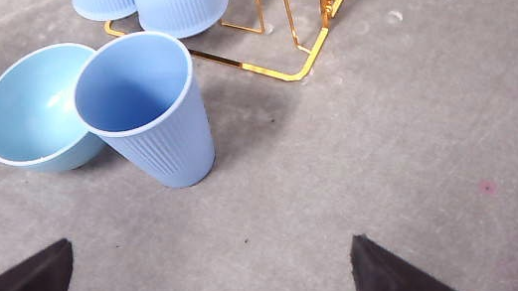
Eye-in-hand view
The gap between the jaw tips and the ribbed blue cup at x=138, y=98 is about 9 inches.
Counting only the direction the gripper points, the light-blue bowl at x=30, y=125 is ahead of the jaw tips by 11 inches.
In this image, the light-blue bowl at x=30, y=125 sits on the gripper's left.
